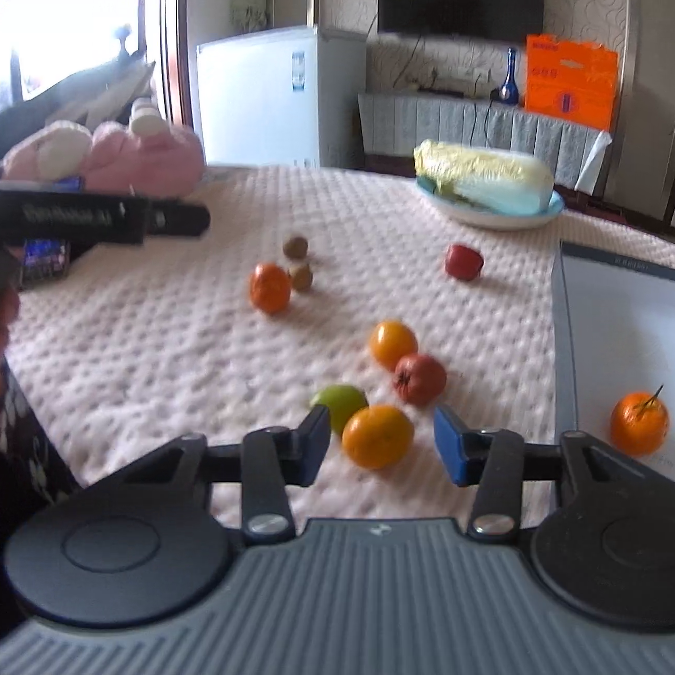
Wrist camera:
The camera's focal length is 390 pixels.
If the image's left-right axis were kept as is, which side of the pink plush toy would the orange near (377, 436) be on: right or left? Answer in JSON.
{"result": "right"}

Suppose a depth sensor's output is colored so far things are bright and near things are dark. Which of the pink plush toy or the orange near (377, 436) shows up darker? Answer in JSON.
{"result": "the orange"}

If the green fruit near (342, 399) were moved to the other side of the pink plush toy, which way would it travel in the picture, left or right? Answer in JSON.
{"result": "left"}

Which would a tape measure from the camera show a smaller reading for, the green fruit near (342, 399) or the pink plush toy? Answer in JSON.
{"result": "the green fruit"}

